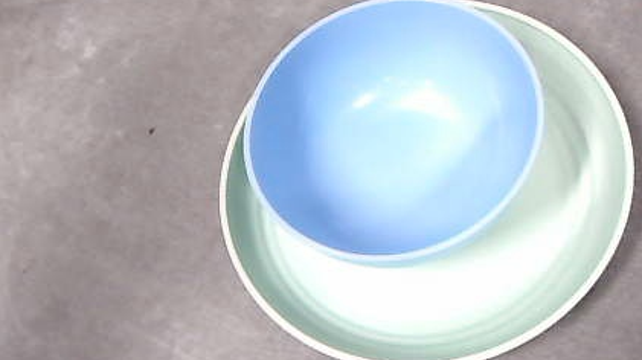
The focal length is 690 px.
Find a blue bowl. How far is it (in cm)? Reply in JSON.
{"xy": [397, 118], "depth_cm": 37.9}
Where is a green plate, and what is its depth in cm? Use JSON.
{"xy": [450, 310], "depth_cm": 33.3}
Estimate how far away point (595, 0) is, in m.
0.38
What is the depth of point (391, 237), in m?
0.35
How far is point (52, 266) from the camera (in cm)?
39.7
